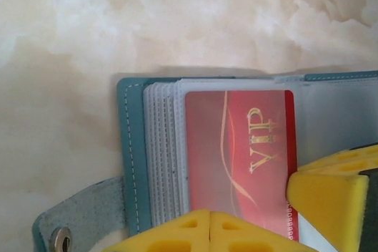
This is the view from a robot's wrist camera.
<question>You're looking through the wrist camera. How would you move to aim straight at the teal card holder near (131, 148)?</question>
<answer>3.3 centimetres left, then 1.0 centimetres up</answer>
<question>What's the left-right, up-down, front-back correction to get the jaws on the red VIP credit card near (234, 148)?</question>
<answer>1.0 centimetres right, then 0.7 centimetres up, then 3.8 centimetres forward</answer>
<question>How much reach is still needed along the approach axis to get level with the teal card holder near (131, 148)?</question>
<answer>3.2 centimetres</answer>
